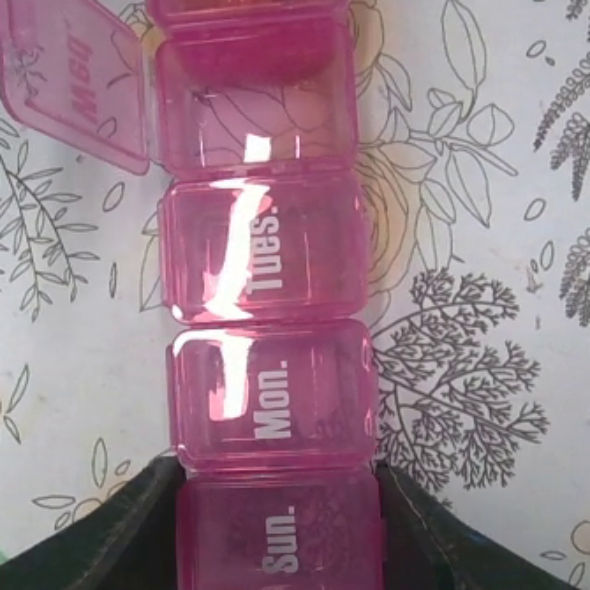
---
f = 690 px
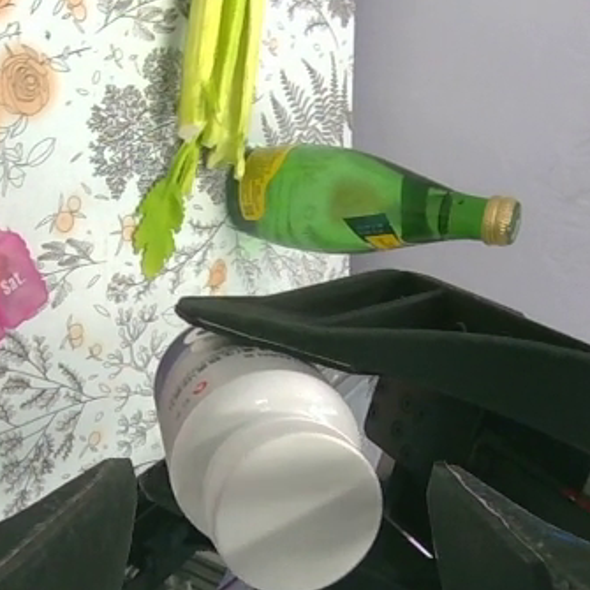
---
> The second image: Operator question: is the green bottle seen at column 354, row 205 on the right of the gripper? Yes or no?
Yes.
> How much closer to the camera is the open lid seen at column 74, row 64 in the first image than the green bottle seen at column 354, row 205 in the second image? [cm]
29.5 cm.
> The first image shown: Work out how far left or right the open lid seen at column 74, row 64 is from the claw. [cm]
3.7 cm to the left.
